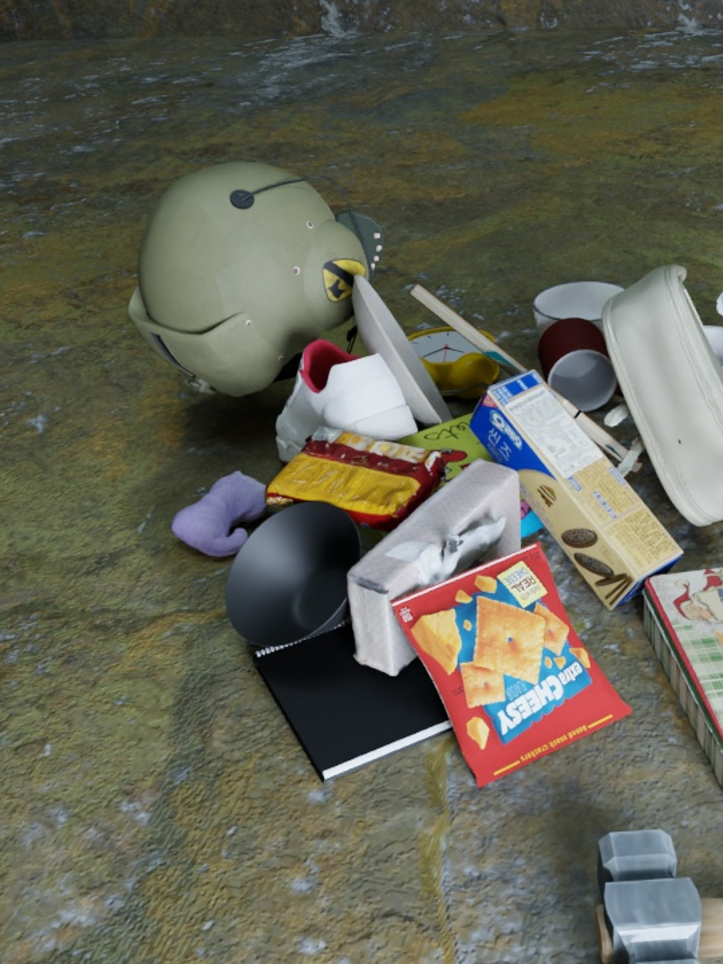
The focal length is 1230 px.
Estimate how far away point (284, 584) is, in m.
0.942
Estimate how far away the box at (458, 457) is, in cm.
109.8
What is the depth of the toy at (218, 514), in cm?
113.5
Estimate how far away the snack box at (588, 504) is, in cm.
101.9
